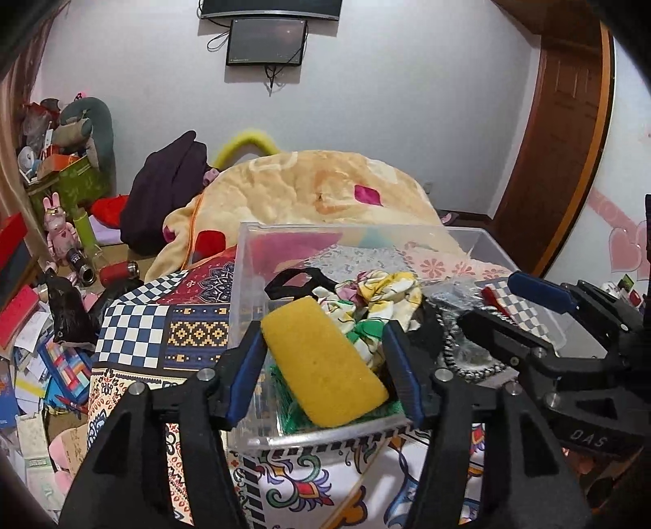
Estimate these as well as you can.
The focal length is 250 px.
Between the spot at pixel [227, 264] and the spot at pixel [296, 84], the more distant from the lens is the spot at pixel [296, 84].
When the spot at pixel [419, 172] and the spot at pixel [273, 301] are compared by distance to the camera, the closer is the spot at pixel [273, 301].
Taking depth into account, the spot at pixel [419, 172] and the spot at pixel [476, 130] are 62.5cm apart.
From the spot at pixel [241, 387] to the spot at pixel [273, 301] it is 15.5cm.
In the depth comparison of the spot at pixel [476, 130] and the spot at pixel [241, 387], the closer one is the spot at pixel [241, 387].
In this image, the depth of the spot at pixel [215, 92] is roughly 104.4cm.
